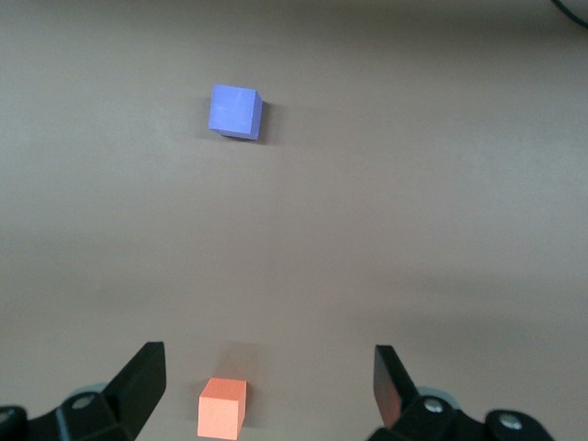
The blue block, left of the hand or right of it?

left

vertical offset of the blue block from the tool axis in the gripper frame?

up by 17.9 cm

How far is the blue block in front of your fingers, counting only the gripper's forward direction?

around 34.1 cm

